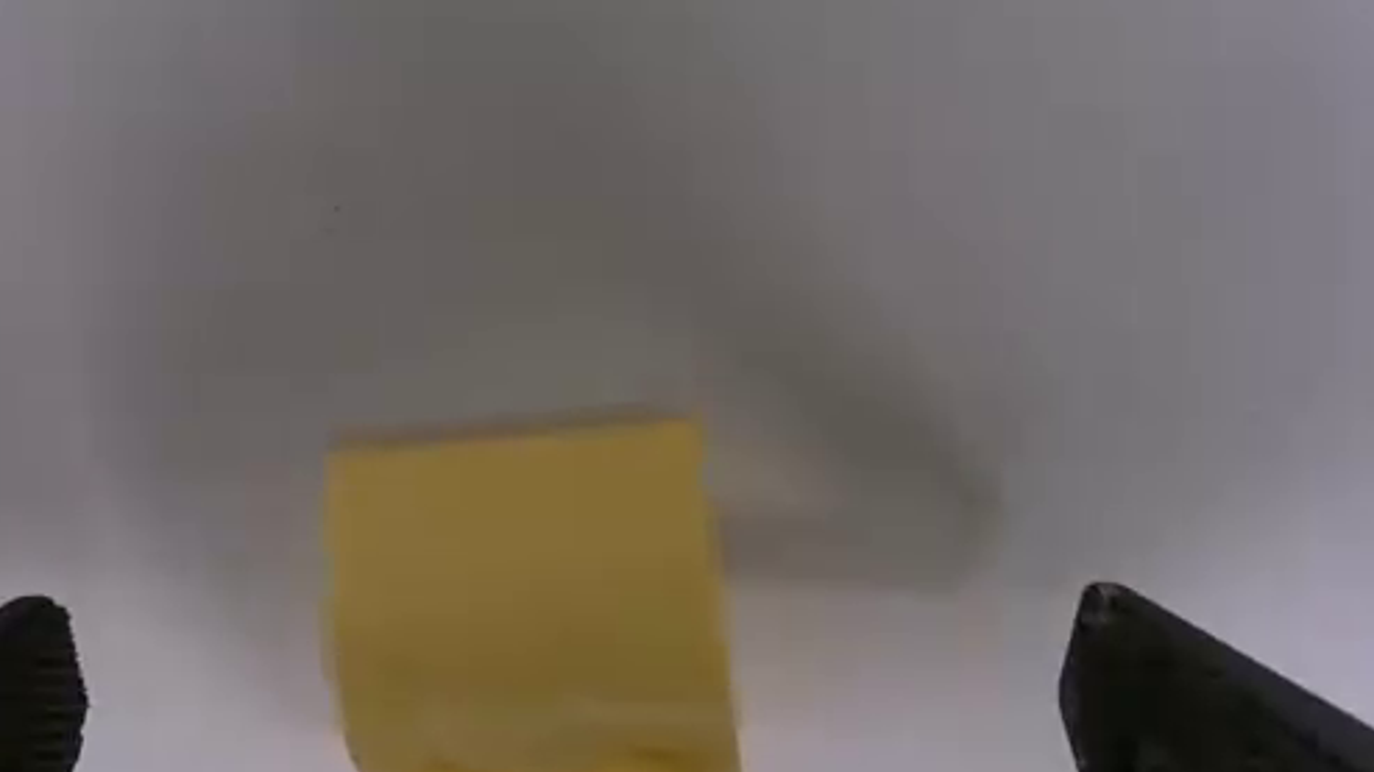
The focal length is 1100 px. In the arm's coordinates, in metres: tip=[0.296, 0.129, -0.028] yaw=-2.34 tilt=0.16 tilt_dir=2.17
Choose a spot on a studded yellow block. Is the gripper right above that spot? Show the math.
Studded yellow block: pixel (536, 603)
Where the gripper would land: (568, 653)
Gap right in the image ≈ -0.003 m
Gap up in the image ≈ 0.011 m
Image right, in the arm's axes = (cos(yaw), sin(yaw)) = (cos(-2.34), sin(-2.34)) = (-0.696, -0.718)
Image up, in the arm's axes = (-sin(yaw), cos(yaw)) = (0.718, -0.696)
Move = gap right · image right + gap up · image up = -0.003 · (-0.696, -0.718) + 0.011 · (0.718, -0.696) = (0.010, -0.006) m
Target = tip + move = (0.296, 0.129) + (0.010, -0.006) = (0.306, 0.123) m
Length of the move = √(0.010² + (-0.006)²) = 0.012 m
Lined up (within 0.02 m)? 0.012 < 0.02, so yes
